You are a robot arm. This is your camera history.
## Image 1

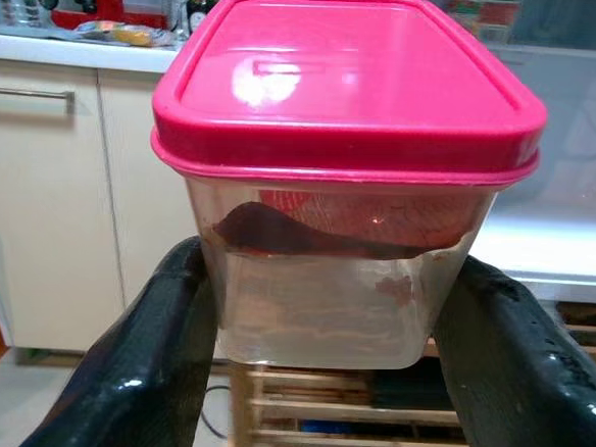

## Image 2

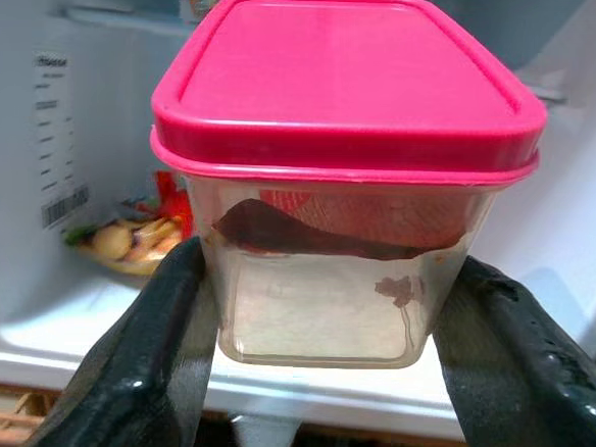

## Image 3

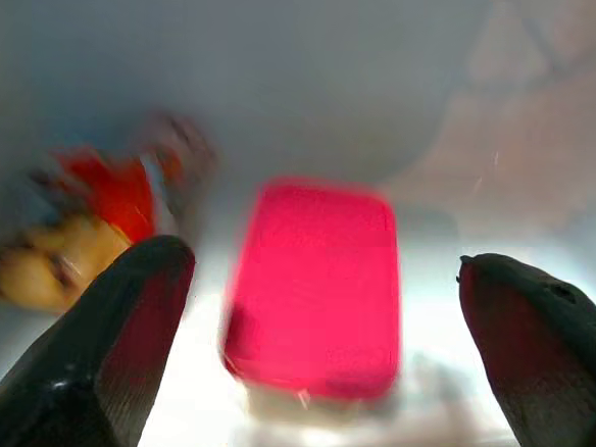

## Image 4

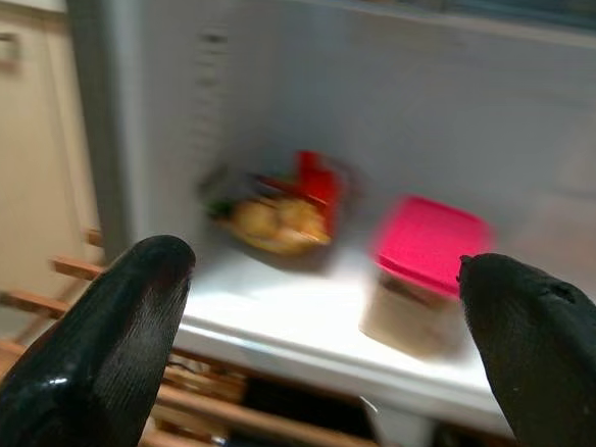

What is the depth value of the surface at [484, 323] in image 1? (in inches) Roughly 2.9 in
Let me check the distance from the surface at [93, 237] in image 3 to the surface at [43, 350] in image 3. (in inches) Roughly 5.3 in
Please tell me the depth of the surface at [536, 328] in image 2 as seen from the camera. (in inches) Roughly 2.6 in
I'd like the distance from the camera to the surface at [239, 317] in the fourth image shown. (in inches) Roughly 11.7 in
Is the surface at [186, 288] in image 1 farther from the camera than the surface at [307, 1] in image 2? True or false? False
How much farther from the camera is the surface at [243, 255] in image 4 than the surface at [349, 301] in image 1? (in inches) 10.0 in
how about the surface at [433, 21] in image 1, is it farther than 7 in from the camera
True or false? False
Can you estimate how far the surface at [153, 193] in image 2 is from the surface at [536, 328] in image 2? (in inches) Roughly 13.9 in
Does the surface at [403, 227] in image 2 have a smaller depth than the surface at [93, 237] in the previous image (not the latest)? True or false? True
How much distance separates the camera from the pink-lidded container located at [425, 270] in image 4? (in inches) Roughly 10.0 in
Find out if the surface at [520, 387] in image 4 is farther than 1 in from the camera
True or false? True
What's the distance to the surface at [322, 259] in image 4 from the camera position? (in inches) Roughly 14.2 in
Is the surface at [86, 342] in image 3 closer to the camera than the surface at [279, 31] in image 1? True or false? True
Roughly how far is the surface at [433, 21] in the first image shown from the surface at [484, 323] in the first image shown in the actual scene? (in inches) Roughly 2.8 in
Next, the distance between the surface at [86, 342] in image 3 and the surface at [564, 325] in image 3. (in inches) Roughly 3.0 in
